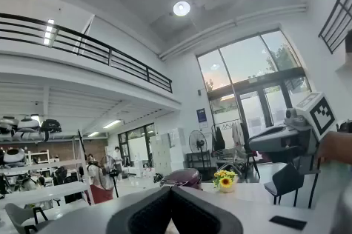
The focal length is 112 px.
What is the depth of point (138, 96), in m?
2.541
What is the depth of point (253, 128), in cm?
314.8
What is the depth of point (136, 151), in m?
5.878
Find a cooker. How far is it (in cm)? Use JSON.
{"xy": [181, 179], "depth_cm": 73.0}
